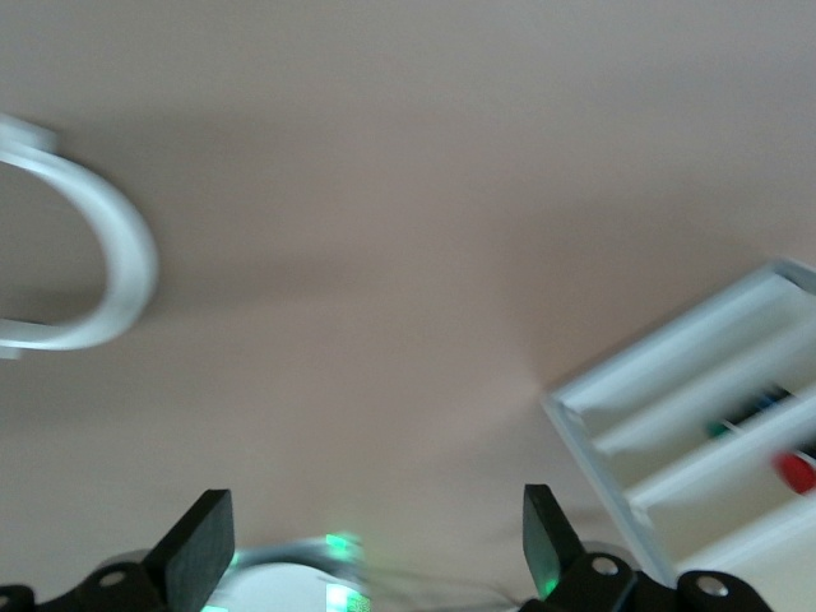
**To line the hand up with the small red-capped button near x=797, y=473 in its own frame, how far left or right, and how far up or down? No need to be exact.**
34 cm to the right, then 10 cm down

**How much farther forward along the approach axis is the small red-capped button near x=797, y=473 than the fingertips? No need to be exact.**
25 cm

